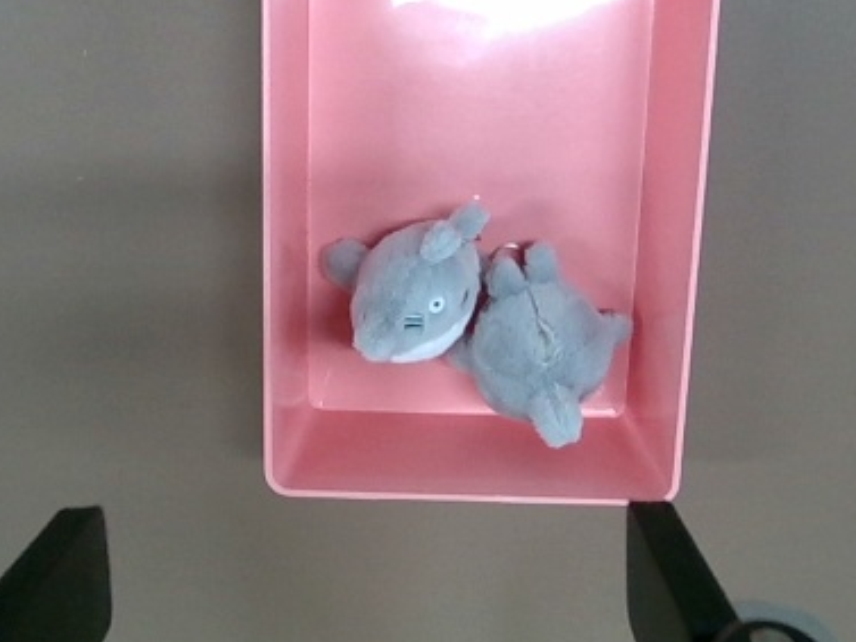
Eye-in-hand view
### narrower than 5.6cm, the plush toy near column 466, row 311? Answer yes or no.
no

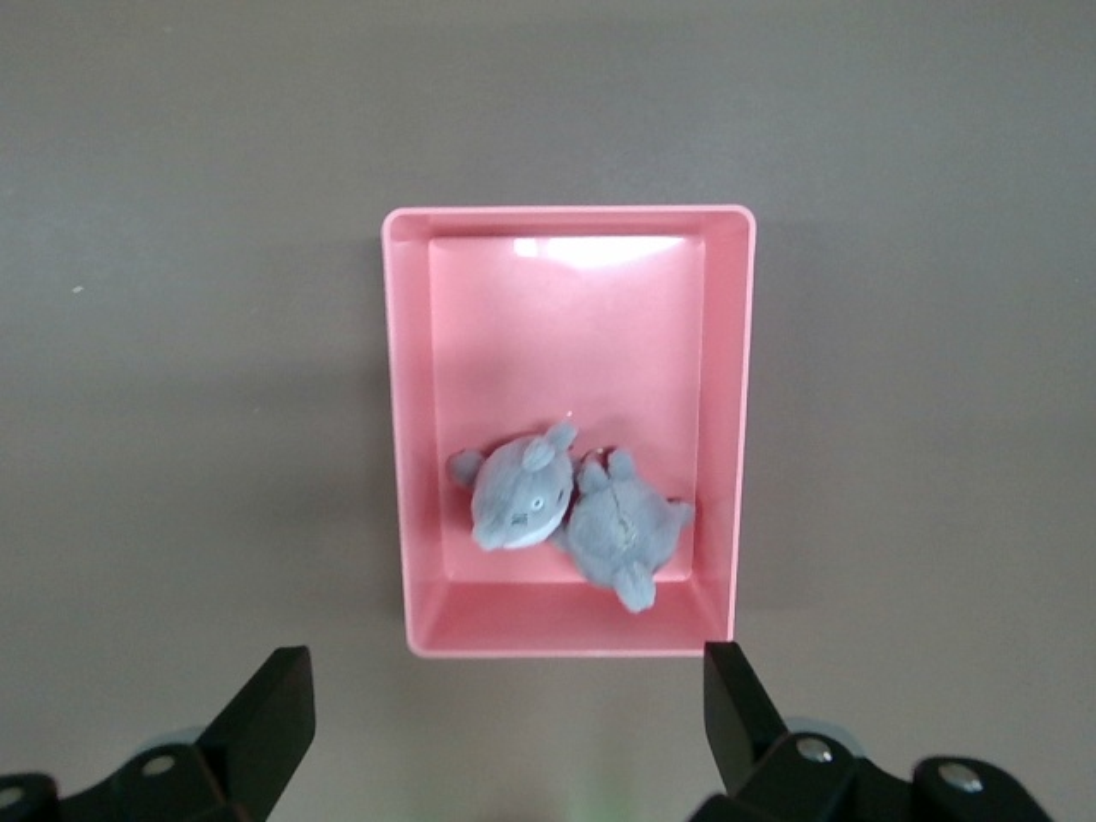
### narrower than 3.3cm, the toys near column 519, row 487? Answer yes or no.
no

